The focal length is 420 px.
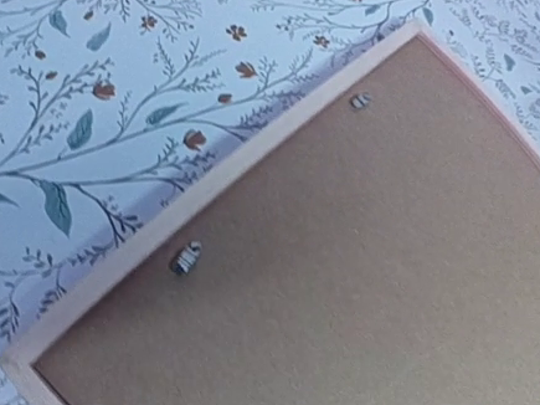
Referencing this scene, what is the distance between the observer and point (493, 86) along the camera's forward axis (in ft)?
1.313

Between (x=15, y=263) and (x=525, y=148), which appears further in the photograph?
(x=525, y=148)

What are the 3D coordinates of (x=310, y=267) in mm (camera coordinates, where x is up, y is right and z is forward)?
(-40, 25, 255)

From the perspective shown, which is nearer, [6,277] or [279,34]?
[6,277]

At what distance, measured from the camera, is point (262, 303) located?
239 millimetres

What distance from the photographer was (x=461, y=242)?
29.4cm

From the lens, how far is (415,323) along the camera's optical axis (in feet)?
0.850

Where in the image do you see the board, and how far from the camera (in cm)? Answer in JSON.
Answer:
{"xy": [350, 302], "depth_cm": 25.3}

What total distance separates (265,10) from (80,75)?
0.543 feet

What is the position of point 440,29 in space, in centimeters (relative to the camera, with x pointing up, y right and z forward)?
(18.9, 18.3, 40.9)

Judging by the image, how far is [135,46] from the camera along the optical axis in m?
0.293

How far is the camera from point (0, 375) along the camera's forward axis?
190mm

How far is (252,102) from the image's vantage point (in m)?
0.301

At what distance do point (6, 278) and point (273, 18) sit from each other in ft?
0.939

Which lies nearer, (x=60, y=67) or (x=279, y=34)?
(x=60, y=67)

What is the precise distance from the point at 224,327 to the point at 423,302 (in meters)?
0.135

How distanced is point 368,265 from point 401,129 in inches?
4.62

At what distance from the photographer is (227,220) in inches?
10.01
